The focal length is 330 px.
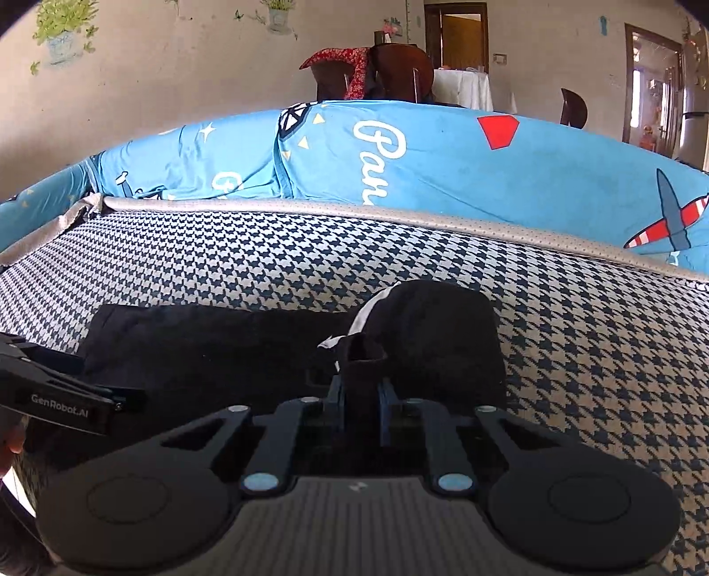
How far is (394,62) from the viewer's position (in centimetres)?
120.2

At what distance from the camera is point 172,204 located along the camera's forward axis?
1.921 ft

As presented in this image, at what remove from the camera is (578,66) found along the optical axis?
2265 mm

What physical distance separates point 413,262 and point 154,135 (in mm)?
705

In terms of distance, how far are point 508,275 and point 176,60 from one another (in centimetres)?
167.1

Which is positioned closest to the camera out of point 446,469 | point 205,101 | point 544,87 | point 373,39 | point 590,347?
point 446,469

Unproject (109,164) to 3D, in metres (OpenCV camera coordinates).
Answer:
(-0.695, -0.402, 0.667)

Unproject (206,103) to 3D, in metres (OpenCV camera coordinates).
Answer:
(-0.743, -1.008, 1.276)

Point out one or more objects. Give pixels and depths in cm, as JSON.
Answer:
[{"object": "houndstooth seat cushion", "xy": [598, 377], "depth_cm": 20.9}, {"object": "blue printed backrest cover", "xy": [443, 169], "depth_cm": 42.5}, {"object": "table", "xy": [464, 88], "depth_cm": 148.5}]

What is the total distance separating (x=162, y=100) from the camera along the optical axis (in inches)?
43.07

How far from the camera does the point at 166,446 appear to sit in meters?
0.065

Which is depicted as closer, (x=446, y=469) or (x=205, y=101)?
(x=446, y=469)

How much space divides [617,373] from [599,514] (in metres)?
0.244

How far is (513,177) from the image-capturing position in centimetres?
39.3

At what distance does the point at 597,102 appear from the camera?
7.748 feet

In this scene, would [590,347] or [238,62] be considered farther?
[238,62]

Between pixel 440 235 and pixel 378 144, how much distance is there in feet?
0.554

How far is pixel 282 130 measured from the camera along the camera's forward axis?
48.6 centimetres
